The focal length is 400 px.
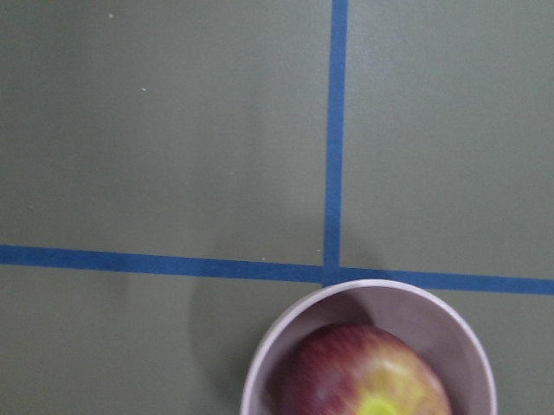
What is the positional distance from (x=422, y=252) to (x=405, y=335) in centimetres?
5.1

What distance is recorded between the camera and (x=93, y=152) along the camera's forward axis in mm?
212

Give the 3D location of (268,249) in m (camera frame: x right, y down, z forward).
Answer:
(-0.005, 0.023, 0.224)

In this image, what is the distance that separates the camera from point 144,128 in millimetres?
216

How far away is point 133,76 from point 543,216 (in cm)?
25.8

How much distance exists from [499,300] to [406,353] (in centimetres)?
8.9

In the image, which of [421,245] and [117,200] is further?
[421,245]

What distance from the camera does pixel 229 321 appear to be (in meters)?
0.220

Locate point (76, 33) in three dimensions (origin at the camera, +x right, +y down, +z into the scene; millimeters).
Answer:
(-106, -93, 212)

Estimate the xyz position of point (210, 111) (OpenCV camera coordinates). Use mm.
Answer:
(-36, -54, 222)

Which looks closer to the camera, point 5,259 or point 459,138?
point 5,259

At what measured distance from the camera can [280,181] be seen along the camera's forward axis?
0.226m

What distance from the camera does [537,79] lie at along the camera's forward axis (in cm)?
25.4

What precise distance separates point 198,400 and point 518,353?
7.62 inches

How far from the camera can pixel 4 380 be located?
0.662ft

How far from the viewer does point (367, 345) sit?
19.3cm

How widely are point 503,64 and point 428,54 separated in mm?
50

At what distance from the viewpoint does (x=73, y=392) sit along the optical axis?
207 millimetres

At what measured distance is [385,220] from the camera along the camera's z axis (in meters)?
0.235

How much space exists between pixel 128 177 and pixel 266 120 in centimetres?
8.1
